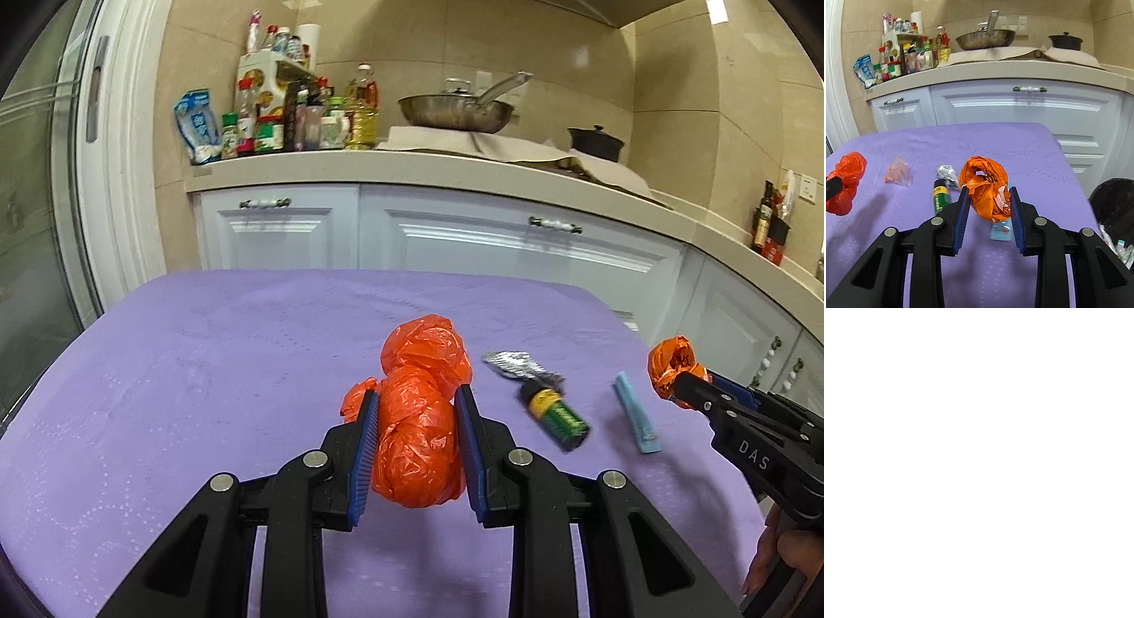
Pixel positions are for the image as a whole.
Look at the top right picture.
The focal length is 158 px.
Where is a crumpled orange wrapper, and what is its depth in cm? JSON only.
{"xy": [985, 189], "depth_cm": 11.9}
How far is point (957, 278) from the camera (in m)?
0.122
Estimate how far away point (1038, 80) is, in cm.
48.6
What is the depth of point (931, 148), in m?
0.348
